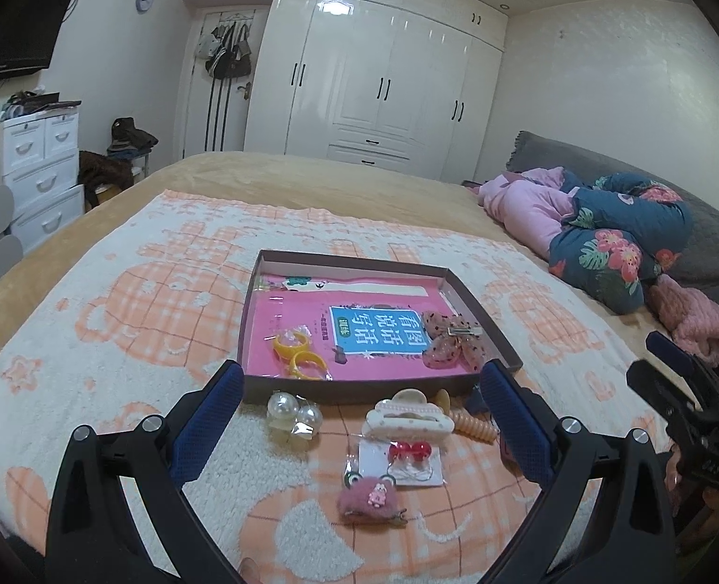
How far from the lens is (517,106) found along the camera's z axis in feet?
6.666

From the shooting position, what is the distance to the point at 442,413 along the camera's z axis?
0.773 feet

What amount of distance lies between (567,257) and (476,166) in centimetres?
254.2

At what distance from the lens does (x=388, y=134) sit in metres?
2.478

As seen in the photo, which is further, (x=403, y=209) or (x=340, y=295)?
(x=403, y=209)

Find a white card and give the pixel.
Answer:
(408, 460)

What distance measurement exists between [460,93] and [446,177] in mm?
946

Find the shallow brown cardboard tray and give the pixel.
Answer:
(484,324)

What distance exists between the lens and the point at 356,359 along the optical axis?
30.6 cm

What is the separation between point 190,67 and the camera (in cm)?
205.4

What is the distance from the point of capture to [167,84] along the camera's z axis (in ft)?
6.196

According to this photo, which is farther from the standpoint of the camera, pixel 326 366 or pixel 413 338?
pixel 413 338

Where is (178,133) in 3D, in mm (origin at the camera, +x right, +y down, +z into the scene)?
(-2070, -1792, 2465)

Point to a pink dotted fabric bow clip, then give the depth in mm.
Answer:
(448, 339), 332 mm

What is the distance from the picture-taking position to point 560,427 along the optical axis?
61 millimetres

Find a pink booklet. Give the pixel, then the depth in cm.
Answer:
(294, 333), 30.5 cm

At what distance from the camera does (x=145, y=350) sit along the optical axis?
23.6 centimetres

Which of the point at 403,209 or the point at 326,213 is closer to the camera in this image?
the point at 326,213

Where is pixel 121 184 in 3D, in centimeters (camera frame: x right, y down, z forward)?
(-131.4, -58.1, 111.6)

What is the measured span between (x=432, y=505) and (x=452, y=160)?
3.097 m

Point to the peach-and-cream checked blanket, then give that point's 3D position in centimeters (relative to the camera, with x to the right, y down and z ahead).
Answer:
(124, 314), at (-28.2, 2.9, 26.5)

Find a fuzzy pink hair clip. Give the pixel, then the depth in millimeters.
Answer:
(367, 500), 152 millimeters

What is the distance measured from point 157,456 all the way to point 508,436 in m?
0.104
